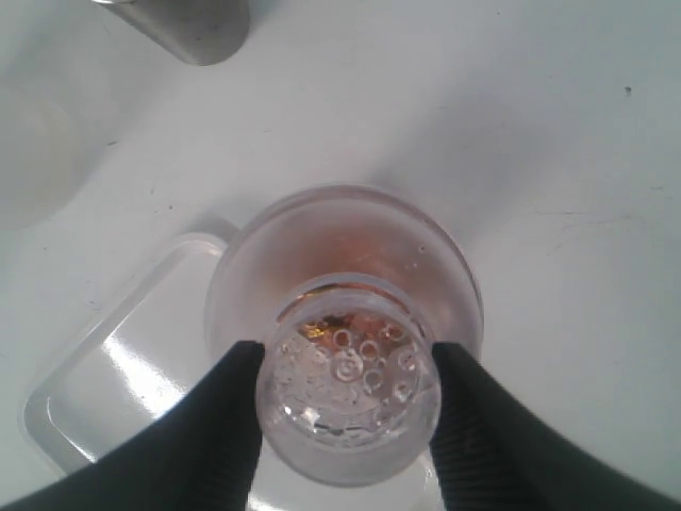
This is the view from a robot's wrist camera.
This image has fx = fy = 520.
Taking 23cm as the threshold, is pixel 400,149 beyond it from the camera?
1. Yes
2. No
1
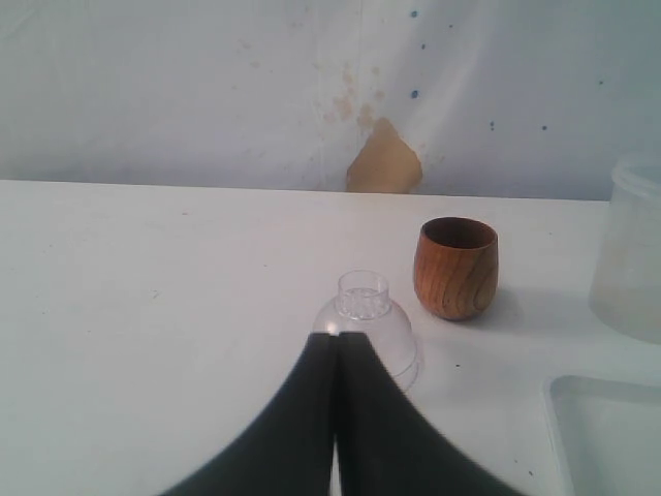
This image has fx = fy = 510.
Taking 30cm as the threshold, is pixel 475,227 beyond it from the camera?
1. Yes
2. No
1
